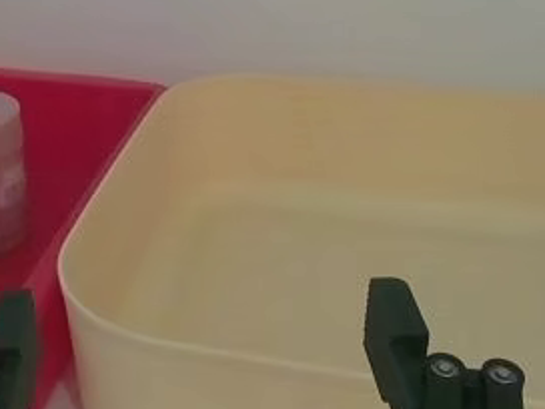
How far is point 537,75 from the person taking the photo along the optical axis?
0.49m

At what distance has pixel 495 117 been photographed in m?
0.47

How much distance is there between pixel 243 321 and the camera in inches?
15.57

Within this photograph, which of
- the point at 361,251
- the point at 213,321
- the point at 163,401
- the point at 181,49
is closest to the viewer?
the point at 163,401

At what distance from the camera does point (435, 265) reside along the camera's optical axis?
44.4 centimetres

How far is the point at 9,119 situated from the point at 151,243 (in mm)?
101

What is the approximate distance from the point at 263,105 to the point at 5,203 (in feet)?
0.54

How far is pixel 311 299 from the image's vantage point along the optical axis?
41.5cm

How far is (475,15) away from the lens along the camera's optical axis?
0.48 meters

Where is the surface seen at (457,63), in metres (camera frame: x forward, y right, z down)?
(0.497, 0.113, -0.088)

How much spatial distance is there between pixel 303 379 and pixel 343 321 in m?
0.15

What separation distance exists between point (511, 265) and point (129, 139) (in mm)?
217

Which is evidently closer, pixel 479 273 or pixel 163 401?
pixel 163 401

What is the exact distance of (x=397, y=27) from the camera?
0.49 meters

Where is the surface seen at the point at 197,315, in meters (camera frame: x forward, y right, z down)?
(0.397, -0.038, 0.055)

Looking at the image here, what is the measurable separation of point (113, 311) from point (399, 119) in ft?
0.67

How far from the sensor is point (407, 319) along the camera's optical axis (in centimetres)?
16.3

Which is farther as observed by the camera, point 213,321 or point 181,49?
point 181,49

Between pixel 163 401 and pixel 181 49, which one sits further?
pixel 181 49

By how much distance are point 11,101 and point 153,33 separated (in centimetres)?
14.4

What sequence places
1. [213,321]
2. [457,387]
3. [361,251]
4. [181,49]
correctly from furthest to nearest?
[181,49] → [361,251] → [213,321] → [457,387]

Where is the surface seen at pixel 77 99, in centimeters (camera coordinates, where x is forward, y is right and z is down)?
(47.3, -12.0, -6.5)

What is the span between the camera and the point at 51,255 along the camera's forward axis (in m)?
0.31
